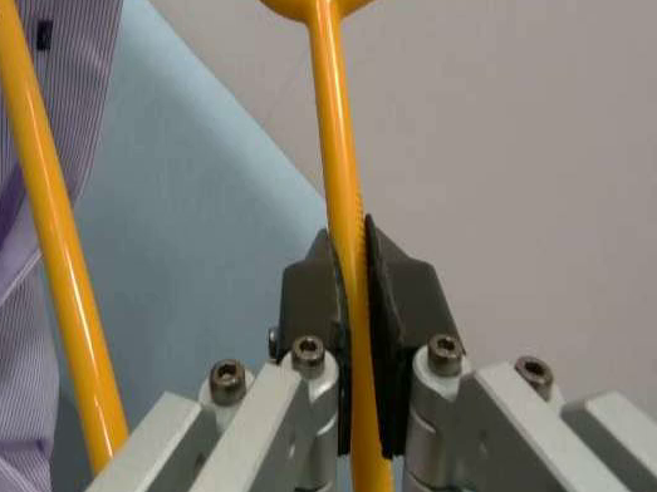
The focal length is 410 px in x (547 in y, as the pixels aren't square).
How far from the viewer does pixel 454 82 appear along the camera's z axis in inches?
22.02

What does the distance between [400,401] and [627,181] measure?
571 mm

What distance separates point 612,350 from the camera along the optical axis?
21.57 inches

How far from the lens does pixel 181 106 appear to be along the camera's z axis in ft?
1.819

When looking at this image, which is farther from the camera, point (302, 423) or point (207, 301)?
point (207, 301)

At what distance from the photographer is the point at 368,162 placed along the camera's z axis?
594 mm

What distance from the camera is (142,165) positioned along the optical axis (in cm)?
54.2

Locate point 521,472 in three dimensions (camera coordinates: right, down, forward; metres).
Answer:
(0.031, 0.027, 0.065)

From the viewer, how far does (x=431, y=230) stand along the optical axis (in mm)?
587

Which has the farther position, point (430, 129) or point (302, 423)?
point (430, 129)

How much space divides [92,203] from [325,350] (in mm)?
565

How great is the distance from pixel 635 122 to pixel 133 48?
65.5 centimetres

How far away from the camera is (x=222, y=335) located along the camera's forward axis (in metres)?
0.531

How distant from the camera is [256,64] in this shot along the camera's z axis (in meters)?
0.589

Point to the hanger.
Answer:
[341,147]

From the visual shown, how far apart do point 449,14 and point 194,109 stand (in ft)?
1.164

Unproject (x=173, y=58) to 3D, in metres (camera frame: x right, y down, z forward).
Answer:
(-0.215, -0.195, 0.561)
